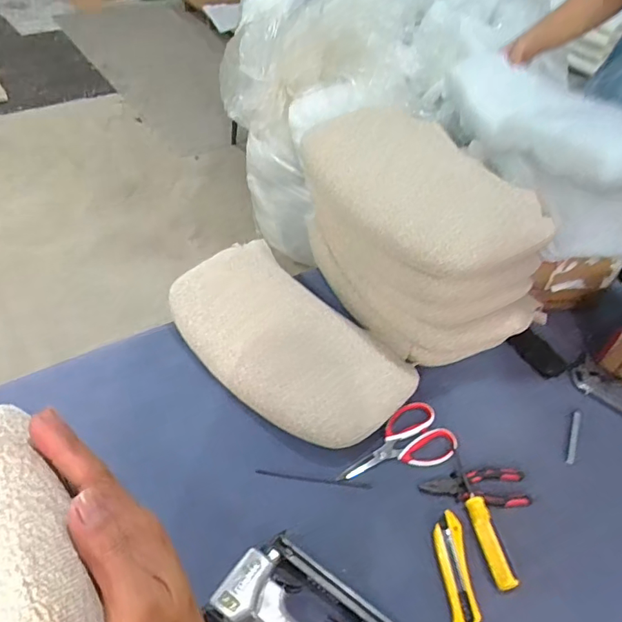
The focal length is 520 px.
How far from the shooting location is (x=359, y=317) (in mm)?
944

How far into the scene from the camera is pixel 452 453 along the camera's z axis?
76.7cm

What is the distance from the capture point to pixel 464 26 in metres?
1.461

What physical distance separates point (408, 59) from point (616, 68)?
0.520m

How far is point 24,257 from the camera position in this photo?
2.164 m

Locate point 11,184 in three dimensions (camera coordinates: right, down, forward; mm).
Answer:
(-1459, -616, 2529)

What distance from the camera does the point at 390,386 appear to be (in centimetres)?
77.2

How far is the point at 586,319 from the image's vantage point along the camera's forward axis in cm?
105.3

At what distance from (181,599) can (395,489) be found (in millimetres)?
510

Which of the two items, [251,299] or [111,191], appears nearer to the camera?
[251,299]

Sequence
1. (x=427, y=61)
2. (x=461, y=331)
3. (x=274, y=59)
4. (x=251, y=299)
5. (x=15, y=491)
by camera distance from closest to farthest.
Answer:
1. (x=15, y=491)
2. (x=461, y=331)
3. (x=251, y=299)
4. (x=427, y=61)
5. (x=274, y=59)

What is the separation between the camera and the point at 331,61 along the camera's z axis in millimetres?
1524

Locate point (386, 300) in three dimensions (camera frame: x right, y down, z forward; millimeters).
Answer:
(124, -16, 852)

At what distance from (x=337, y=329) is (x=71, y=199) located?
2.075 metres

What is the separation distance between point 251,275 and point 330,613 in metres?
0.552

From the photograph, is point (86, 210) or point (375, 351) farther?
point (86, 210)

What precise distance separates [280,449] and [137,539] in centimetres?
51.7

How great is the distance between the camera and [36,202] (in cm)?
244.0

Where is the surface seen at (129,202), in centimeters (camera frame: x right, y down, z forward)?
(-86.0, -51.1, 245.3)

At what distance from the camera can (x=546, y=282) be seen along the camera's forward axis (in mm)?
965

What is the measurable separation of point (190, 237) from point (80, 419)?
5.003ft

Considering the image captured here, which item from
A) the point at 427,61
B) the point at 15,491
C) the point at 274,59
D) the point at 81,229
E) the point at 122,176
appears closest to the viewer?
the point at 15,491

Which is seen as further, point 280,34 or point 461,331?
point 280,34
